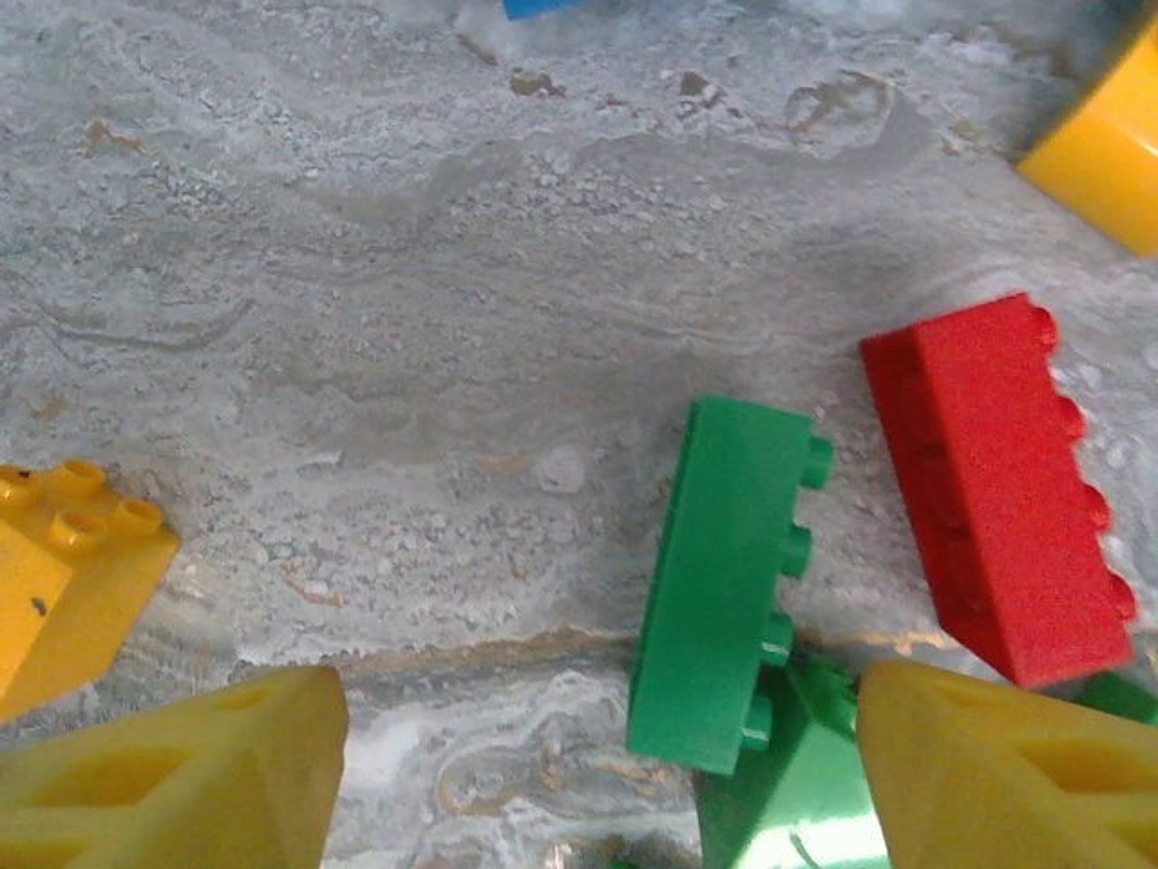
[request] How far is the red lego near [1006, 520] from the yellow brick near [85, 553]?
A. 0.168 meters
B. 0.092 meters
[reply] A.
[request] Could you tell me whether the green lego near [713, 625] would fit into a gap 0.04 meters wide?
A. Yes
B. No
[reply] A.
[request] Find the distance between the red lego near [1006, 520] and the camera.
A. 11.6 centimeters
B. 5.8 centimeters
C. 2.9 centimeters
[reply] A.
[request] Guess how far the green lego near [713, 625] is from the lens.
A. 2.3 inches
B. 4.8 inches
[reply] B.
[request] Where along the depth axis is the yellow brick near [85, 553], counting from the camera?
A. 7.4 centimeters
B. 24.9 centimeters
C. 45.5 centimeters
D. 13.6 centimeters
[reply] D.
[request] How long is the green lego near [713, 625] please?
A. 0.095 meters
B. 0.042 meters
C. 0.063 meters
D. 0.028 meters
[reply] C.
